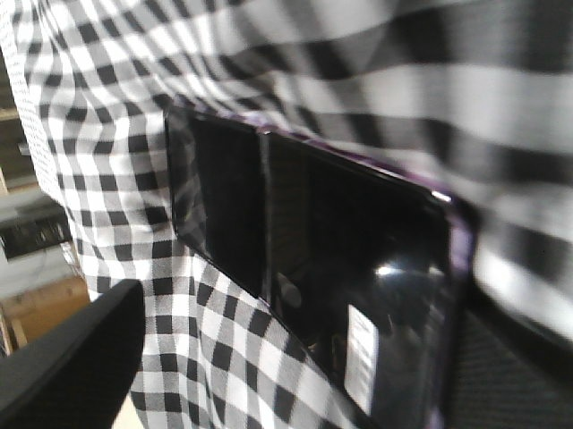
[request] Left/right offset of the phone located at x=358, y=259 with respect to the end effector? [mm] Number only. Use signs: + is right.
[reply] 19
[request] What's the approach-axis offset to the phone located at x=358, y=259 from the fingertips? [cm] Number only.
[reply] 0.6
